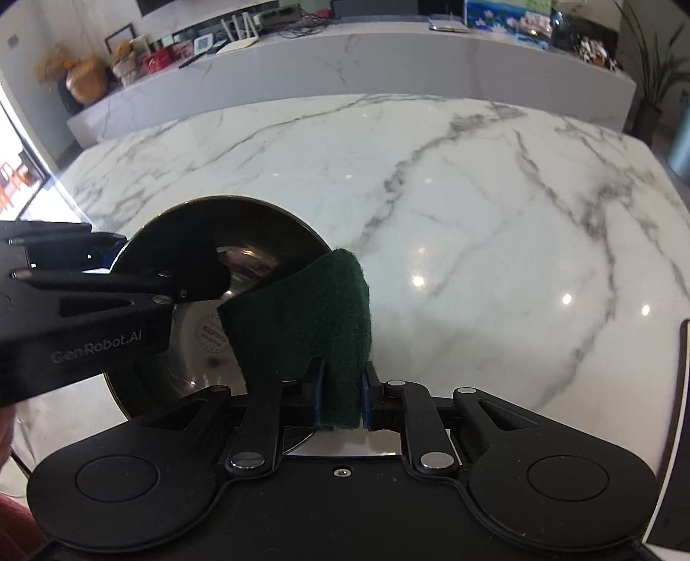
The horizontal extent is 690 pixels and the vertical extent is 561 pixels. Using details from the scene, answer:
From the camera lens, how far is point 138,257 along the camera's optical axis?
0.125 metres

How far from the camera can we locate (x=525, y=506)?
0.039m

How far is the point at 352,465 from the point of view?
57 millimetres

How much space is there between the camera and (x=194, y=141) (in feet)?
1.332

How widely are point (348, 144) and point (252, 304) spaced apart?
0.816ft

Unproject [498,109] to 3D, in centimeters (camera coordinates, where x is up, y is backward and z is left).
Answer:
(24.5, -35.2, -21.1)

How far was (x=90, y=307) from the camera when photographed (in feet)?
0.244

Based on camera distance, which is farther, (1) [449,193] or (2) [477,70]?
(2) [477,70]

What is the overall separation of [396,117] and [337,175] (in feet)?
0.437

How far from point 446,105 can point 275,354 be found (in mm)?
392

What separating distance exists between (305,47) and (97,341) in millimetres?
1451

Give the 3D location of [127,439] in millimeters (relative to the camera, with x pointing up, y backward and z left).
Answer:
(-33, -54, 48)

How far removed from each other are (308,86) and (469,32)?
0.760 m

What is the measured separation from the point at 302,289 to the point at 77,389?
0.254 m

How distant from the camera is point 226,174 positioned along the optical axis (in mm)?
336

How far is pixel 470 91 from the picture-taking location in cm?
110.0

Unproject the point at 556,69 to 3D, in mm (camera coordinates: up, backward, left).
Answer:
(892, -858, -863)

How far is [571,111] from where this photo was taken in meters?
0.989

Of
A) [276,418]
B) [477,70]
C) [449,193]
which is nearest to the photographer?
[276,418]

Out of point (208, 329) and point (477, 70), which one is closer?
point (208, 329)

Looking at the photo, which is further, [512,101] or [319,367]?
[512,101]

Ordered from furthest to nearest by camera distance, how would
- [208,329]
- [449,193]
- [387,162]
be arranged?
[387,162]
[449,193]
[208,329]

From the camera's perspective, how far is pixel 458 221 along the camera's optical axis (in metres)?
0.253
